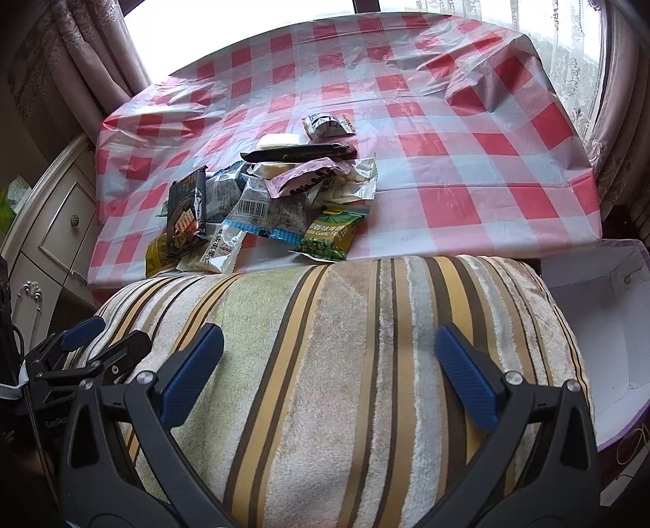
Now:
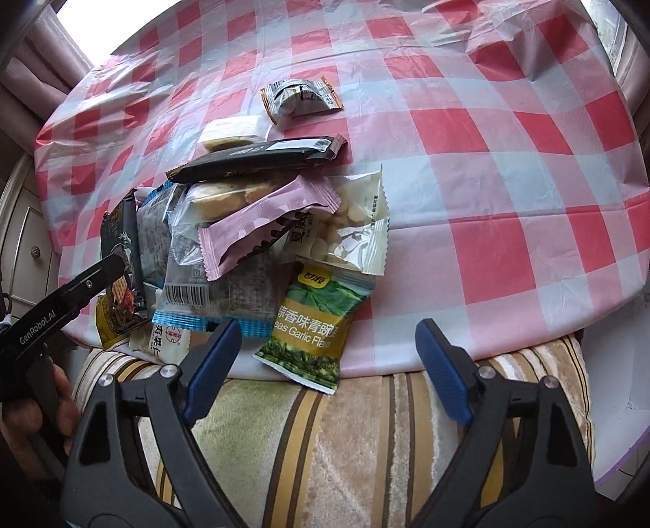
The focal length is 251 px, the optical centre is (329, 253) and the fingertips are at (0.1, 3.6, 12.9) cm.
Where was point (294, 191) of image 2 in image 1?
[326, 160]
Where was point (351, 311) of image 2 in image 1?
[355, 222]
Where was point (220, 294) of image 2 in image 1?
[275, 210]
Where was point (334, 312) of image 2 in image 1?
[344, 221]
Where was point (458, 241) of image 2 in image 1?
[423, 197]
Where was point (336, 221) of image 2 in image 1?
[347, 183]
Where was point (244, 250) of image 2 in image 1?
[295, 186]
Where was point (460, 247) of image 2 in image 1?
[424, 200]
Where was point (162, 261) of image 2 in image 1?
[228, 204]
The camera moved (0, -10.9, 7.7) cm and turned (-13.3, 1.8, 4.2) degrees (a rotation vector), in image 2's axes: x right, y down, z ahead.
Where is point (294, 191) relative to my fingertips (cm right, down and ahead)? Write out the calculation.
Same point in image 1: (326, 160)
Lens distortion: small
Corrected for the turn = (326, 160) rotated by (13.3, -1.8, -4.2) degrees = (307, 87)
Disparity in y = 87 - 191 = -104 px
Pixels from centre = 87 - 253 = -166 px
Depth = (focal length * move down - pixels from centre * move ahead) / disparity = (251 * (-10.9) - (-166) * 7.7) / (-104) = (-2735.9 - (-1278.2)) / (-104) = -1457.7 / (-104) = 14.0 cm
Right of the camera = (x - centre x) * depth / focal length = (294 - 329) * 14.0 / 251 = -2.0 cm
Down from the camera = (y - centre y) * depth / focal length = (191 - 253) * 14.0 / 251 = -3.5 cm
Offset = (right, down, depth) - fingertips = (-2.0, -3.5, 14.0) - (0.1, 3.6, 12.9) = (-2.1, -7.1, 1.1) cm
If I closed now, would that point be between the fingertips? no
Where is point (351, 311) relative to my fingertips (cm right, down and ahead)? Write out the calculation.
Same point in image 1: (355, 222)
Lens distortion: small
Corrected for the turn = (355, 222) rotated by (13.3, -1.8, -4.2) degrees = (344, 158)
Disparity in y = 158 - 311 = -153 px
Pixels from centre = 158 - 253 = -95 px
Depth = (focal length * move down - pixels from centre * move ahead) / disparity = (251 * (-10.9) - (-95) * 7.7) / (-153) = (-2735.9 - (-731.5)) / (-153) = -2004.4 / (-153) = 13.1 cm
Right of the camera = (x - centre x) * depth / focal length = (351 - 329) * 13.1 / 251 = 1.1 cm
Down from the camera = (y - centre y) * depth / focal length = (311 - 253) * 13.1 / 251 = 3.0 cm
Offset = (right, down, depth) - fingertips = (1.1, 3.0, 13.1) - (0.1, 3.6, 12.9) = (1.0, -0.6, 0.2) cm
If I closed now, would that point be between the fingertips? yes
